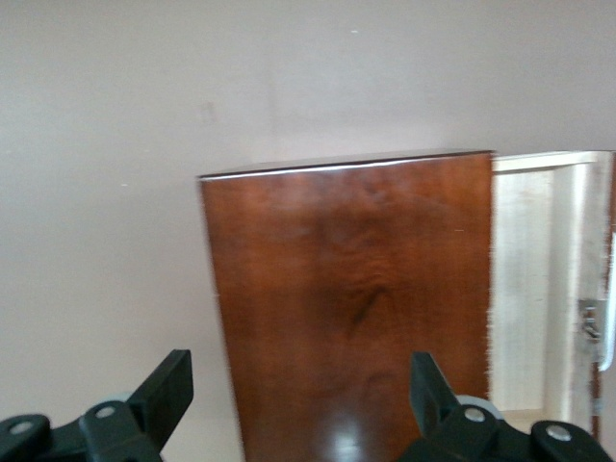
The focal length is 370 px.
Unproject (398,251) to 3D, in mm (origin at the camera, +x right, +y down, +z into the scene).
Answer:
(78, 15, 333)

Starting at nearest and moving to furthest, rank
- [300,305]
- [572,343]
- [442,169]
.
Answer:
[442,169] → [300,305] → [572,343]

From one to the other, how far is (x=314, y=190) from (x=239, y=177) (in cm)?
6.7

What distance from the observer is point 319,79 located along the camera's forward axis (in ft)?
1.641

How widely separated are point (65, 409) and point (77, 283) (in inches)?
9.73

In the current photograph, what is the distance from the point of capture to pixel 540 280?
42.3 cm

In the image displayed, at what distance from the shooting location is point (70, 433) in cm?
10.7

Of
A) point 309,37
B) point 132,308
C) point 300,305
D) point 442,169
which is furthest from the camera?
point 132,308

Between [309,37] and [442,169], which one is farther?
[309,37]

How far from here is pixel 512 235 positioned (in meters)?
0.415

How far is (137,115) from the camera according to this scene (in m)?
0.530

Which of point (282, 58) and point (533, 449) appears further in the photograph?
point (282, 58)

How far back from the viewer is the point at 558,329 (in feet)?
1.347

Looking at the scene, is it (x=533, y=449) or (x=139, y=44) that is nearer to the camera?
(x=533, y=449)

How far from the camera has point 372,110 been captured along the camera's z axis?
50.3cm

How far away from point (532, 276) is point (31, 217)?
2.342 ft

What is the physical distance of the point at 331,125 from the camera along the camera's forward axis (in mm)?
512

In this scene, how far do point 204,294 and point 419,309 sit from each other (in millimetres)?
362

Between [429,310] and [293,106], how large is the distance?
0.326 m

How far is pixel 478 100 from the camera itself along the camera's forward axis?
19.26 inches

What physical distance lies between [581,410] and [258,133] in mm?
507

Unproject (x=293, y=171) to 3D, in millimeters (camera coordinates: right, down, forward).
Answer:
(-16, -55, 324)

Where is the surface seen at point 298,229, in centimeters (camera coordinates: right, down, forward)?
(-1.1, -0.5, 33.5)
